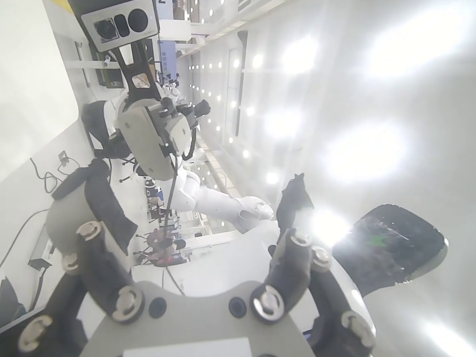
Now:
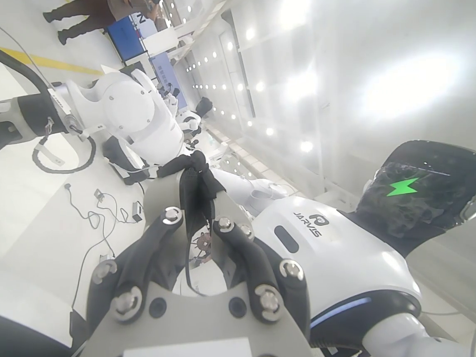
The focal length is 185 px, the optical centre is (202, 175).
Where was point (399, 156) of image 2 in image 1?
[378, 214]
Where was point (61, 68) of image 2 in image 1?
[62, 8]
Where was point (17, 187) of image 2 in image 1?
[16, 123]
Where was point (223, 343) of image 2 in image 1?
on the gripper
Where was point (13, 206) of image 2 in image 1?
[8, 145]
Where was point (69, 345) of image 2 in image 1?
out of view
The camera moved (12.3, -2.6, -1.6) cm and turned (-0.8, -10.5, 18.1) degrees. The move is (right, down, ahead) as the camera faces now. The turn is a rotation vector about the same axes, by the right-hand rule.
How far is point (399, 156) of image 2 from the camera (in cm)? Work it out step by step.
Match in image 1: (378, 214)
Lens distortion: small
Without the rotation = (378, 214) rotated by (0.8, 10.5, -18.1) degrees = (461, 144)
Disparity in x = 461 − 399 = 62 px
Pixels from centre = 461 − 202 = 259 px
Depth = (focal length × move right − pixels from centre × move ahead) / disparity = (185 × 12.3 − 259 × (-1.6)) / 62 = (2275.5 − (-414.4)) / 62 = 2689.9 / 62 = 43.4 cm
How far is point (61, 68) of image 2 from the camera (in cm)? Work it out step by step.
Match in image 1: (62, 8)
Lens distortion: small
Without the rotation = (62, 8) rotated by (0.8, 10.5, -18.1) degrees = (70, 66)
Disparity in x = 70 − 61 = 9 px, too small to triangulate
Depth by eye ≈ 219.1 cm
